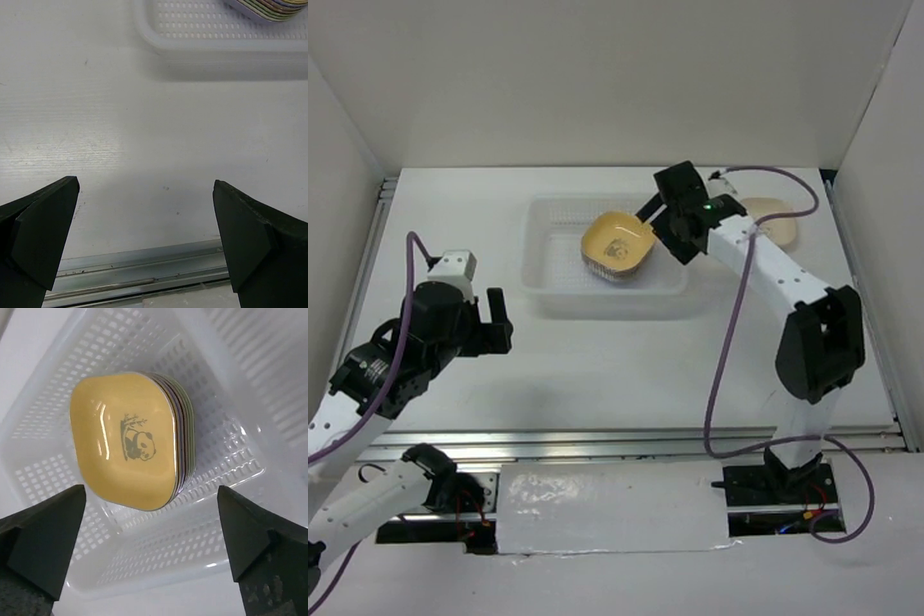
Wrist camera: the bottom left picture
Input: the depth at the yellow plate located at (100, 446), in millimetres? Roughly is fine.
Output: 315 mm
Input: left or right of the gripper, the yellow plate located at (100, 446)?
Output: left
